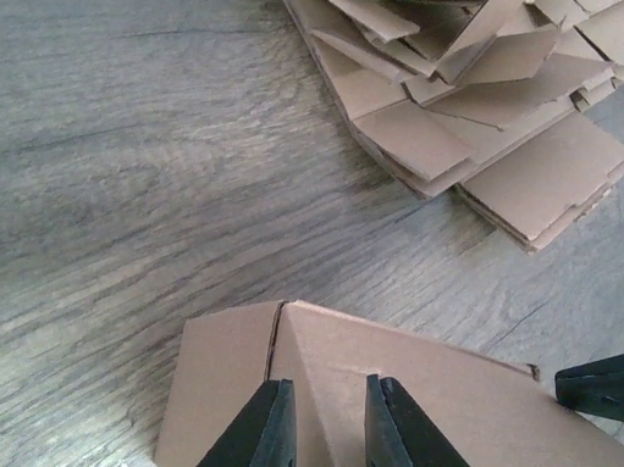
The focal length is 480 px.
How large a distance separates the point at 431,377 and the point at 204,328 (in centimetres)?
9.2

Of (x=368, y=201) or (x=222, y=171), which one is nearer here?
(x=222, y=171)

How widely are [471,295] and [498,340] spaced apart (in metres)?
0.036

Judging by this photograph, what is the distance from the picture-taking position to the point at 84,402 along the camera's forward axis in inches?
7.60

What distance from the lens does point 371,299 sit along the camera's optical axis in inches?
10.67

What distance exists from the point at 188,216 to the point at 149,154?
0.034 meters

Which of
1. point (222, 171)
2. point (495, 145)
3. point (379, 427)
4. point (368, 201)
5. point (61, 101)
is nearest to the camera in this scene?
point (379, 427)

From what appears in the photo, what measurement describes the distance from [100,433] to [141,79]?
0.526ft

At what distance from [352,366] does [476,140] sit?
253 millimetres

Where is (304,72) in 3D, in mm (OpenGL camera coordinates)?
(-4, 95, -283)

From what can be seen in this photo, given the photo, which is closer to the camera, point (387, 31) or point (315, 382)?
point (315, 382)

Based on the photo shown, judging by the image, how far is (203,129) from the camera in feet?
0.800

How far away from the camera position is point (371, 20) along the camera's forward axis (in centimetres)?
25.2

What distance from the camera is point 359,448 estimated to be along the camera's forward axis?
3.71 inches

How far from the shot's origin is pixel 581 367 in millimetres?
154

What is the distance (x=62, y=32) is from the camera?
8.68 inches

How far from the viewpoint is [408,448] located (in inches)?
2.48

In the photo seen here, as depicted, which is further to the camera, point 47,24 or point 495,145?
point 495,145

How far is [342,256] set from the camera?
0.268m

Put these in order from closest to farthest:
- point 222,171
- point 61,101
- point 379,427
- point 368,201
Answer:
point 379,427 < point 61,101 < point 222,171 < point 368,201

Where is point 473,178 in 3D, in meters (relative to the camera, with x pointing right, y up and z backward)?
(0.110, 0.038, -0.323)

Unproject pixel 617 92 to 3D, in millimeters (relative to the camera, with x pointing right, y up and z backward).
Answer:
(307, 143, -467)

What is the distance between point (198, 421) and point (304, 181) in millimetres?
142
